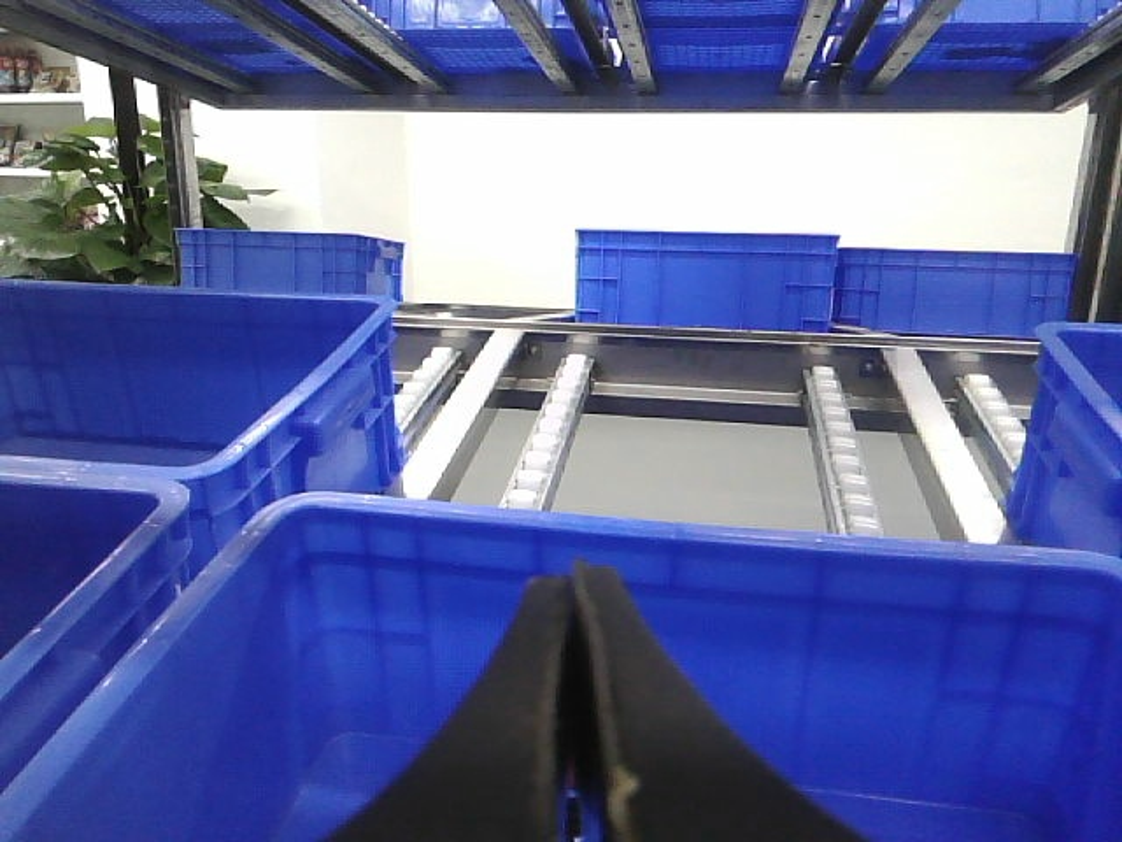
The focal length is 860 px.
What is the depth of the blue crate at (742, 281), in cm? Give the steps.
Actual size ≈ 38.8 cm
Edges: (577, 277), (832, 283)
Size in the image = √((832 - 577)² + (283 - 277)²) = 255 px
Depth = focal length × actual size / size in the image = 860 × 38.8 / 255 = 130.9 cm
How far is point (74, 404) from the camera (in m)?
0.83
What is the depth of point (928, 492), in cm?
77.0
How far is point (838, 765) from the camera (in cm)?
45.3
